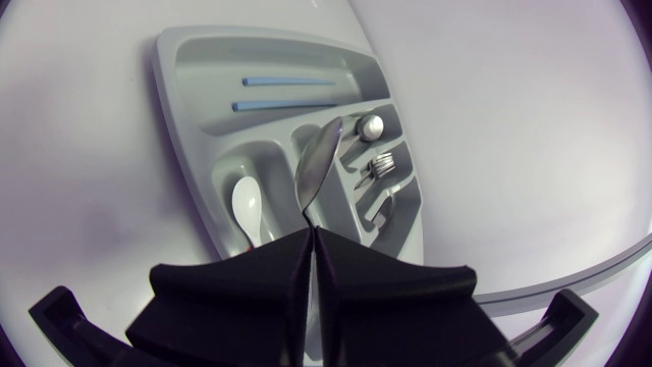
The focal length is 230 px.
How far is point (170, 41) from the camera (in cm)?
10.5
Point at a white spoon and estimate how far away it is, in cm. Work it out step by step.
Location: (248, 208)
Opposite edges: (246, 176), (246, 236)
Apparent size = 236 - 176 = 60 px
True size ≈ 4.4 cm
Depth = focal length · true size / apparent size = 230 · 4.4 / 60 = 16.9 cm
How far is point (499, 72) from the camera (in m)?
0.42
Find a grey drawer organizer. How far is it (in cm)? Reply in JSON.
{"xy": [264, 56], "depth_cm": 19.6}
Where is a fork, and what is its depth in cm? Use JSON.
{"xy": [379, 166], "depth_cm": 36.5}
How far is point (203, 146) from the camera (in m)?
0.12
